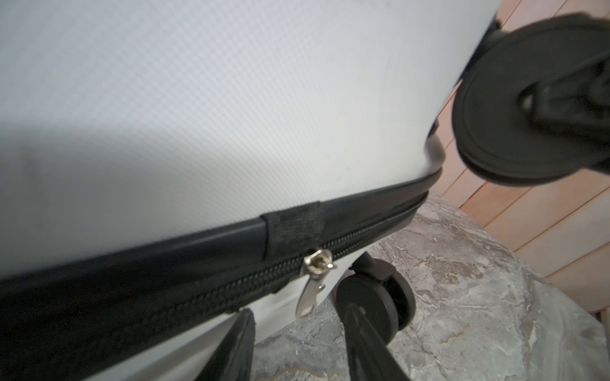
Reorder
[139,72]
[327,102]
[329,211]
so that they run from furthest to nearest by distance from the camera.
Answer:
[329,211] > [327,102] > [139,72]

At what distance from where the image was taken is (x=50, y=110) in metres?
0.036

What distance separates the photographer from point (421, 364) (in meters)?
0.203

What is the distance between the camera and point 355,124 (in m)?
0.074

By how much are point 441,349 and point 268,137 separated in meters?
0.282

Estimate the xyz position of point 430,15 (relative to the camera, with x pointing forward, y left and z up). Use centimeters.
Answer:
(7.1, -4.3, 5.6)

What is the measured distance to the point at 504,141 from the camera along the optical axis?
0.104 meters

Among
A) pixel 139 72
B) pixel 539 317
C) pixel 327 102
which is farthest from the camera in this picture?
pixel 539 317

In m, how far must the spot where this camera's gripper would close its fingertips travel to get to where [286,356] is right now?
0.102

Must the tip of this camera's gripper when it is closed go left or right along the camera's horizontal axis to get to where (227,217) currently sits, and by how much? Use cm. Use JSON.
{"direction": "left", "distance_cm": 1.9}

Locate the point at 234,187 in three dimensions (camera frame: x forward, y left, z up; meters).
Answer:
(0.056, 0.017, 0.002)

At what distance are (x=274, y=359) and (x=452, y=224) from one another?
1.404 feet

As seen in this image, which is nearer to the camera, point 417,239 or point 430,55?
point 430,55

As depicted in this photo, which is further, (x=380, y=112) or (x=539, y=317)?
(x=539, y=317)

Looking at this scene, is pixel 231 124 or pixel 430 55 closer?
pixel 231 124

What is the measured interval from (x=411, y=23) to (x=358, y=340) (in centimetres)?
9.9

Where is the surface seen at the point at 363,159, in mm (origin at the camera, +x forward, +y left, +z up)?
(86, -26, 14)

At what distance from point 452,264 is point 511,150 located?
29.6 cm

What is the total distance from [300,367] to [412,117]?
0.594ft

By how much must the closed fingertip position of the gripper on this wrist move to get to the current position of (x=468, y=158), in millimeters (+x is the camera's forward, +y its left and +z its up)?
(22, -93, 70)

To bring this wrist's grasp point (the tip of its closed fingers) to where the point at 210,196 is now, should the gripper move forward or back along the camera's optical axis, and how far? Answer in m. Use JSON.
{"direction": "back", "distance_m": 0.040}

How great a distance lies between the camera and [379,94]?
75 mm

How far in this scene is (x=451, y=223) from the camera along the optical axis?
43.5cm

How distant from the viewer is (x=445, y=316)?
0.257 meters

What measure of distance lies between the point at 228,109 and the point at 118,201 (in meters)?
0.029

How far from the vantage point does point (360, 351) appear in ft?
0.233

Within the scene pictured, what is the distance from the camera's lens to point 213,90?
0.046 m
